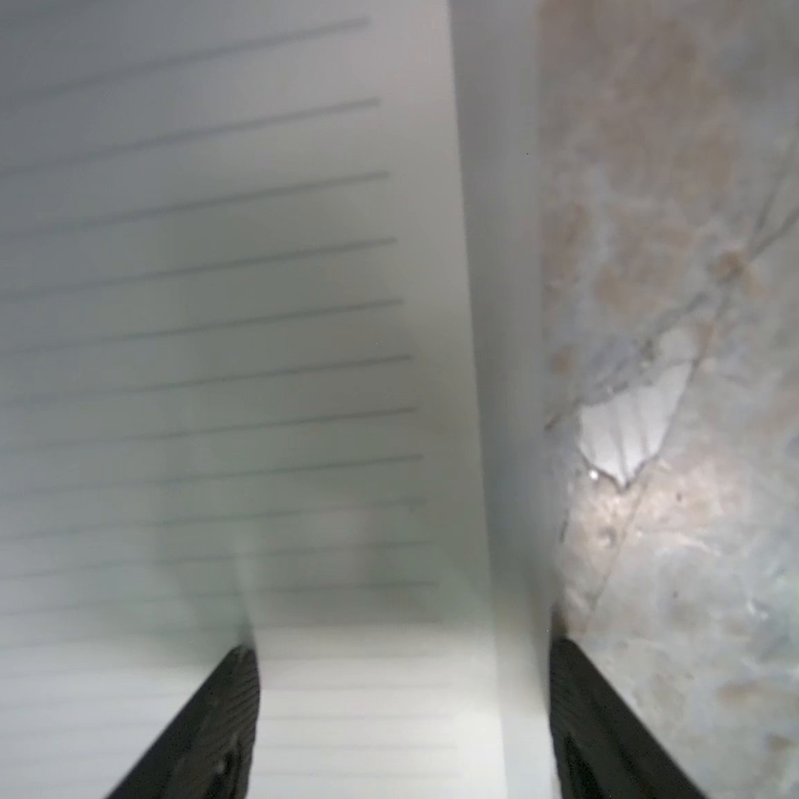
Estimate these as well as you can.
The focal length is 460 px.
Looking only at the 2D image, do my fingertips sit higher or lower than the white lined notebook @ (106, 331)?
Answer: Lower
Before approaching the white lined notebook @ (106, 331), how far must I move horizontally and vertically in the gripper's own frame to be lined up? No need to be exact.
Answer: Left by 0.05 m, then up by 0.06 m
